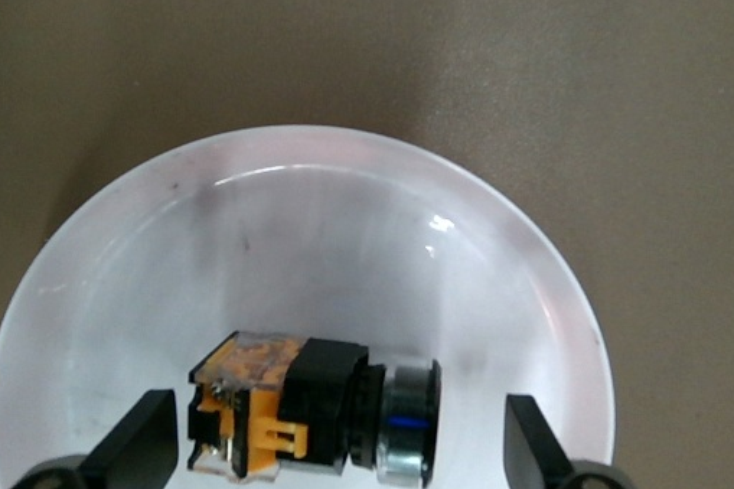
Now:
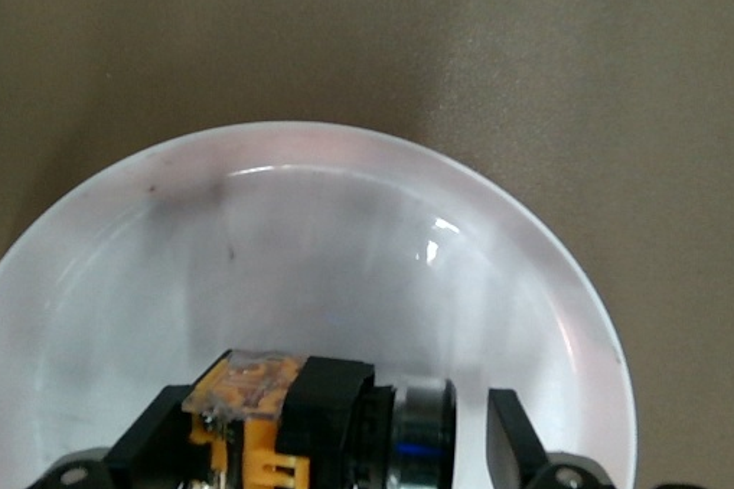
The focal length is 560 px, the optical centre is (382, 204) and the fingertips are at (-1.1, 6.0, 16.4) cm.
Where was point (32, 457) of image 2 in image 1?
[65, 430]
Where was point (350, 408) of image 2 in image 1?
[345, 383]
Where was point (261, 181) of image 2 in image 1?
[273, 179]
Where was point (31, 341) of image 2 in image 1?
[64, 325]
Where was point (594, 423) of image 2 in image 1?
[578, 401]
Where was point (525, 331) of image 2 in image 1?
[513, 316]
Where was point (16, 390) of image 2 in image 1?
[51, 370]
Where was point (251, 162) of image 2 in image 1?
[264, 162]
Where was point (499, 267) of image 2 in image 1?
[490, 259]
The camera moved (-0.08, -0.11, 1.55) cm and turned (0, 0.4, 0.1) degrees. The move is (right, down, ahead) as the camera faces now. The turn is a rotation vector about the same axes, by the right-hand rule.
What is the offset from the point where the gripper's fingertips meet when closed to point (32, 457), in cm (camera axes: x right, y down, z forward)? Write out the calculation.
Match in image 1: (65, 430)
Lens distortion: small
Corrected for the turn = (65, 430) rotated by (0, -0.4, -0.1) degrees = (60, 431)
Parallax in x = 60 - 32 = 28 px
Pixels from centre = 60 - 382 = -322 px
Depth = (focal length · move right - pixels from centre · move ahead) / parallax = (560 · (-0.08) - (-322) · 1.55) / 28 = (-44.8 - (-499.1)) / 28 = 454.3 / 28 = 16.2 cm
Right of the camera ≈ -10.3 cm
Down from the camera ≈ 7.4 cm
Offset = (right, down, depth) - fingertips = (-10.3, 7.4, 16.2) - (-1.1, 6.0, 16.4) = (-9.2, 1.4, -0.2) cm
Would closing now pinch that exact spot? no
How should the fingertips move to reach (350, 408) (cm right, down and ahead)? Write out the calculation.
Match in image 1: (345, 383)
Lens distortion: small
Corrected for the turn = (345, 383) rotated by (0, -0.4, -0.1) degrees = (341, 383)
Parallax in y = 383 - 408 = -25 px
Pixels from centre = 383 - 204 = 179 px
Depth = (focal length · move down - pixels from centre · move ahead) / parallax = (560 · (-0.11) - 179 · 1.55) / (-25) = (-61.6 - 277.45) / (-25) = -339.05 / (-25) = 13.6 cm
Right of the camera = (x - centre x) · depth / focal length = (350 - 382) · 13.6 / 560 = -0.8 cm
Down from the camera = (y - centre y) · depth / focal length = (408 - 204) · 13.6 / 560 = 5.0 cm
Offset = (right, down, depth) - fingertips = (-0.8, 5.0, 13.6) - (-1.1, 6.0, 16.4) = (0.3, -1.0, -2.8) cm
Would closing now pinch that exact spot? maybe
